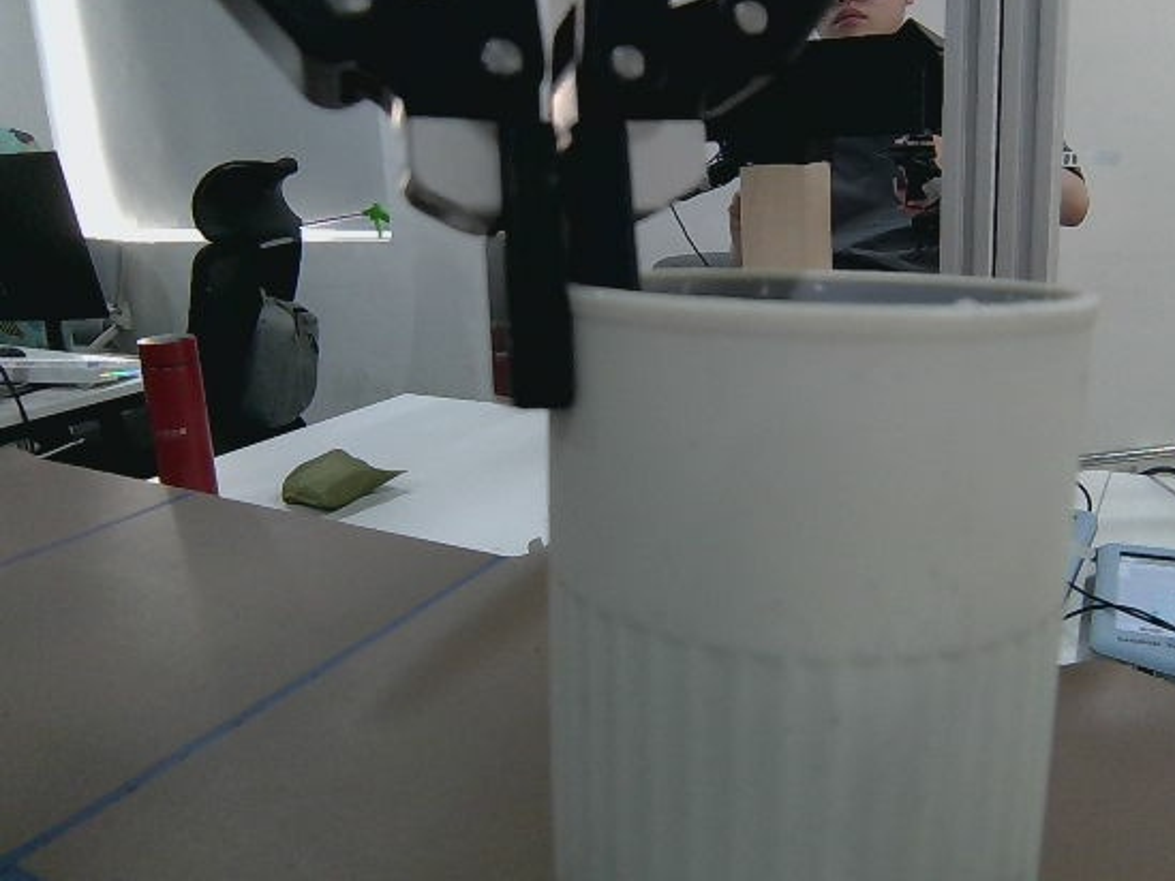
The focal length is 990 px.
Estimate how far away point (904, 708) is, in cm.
11.8
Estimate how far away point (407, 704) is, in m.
0.614
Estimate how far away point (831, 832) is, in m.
0.120
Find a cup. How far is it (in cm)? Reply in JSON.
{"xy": [816, 469], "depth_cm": 11.4}
